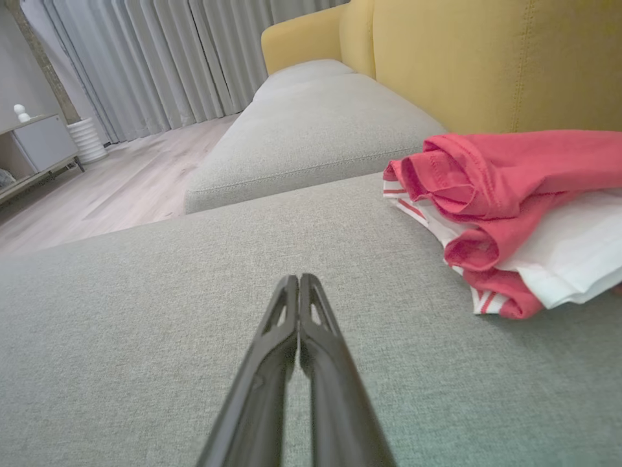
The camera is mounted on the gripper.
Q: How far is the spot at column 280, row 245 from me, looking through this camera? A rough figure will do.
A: 0.28 metres
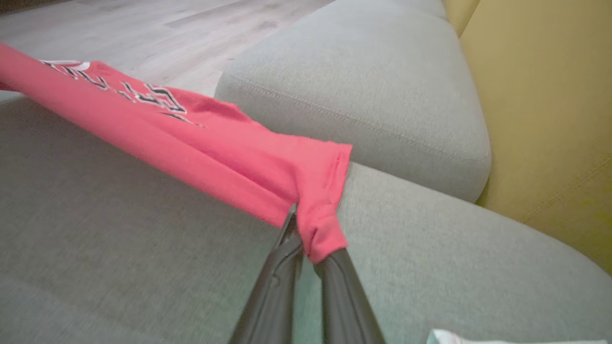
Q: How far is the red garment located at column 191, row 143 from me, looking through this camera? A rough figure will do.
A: 0.16 metres
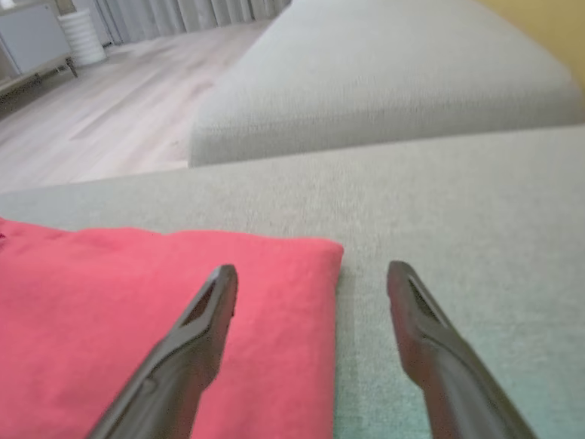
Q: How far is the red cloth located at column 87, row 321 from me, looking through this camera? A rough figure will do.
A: 0.14 metres
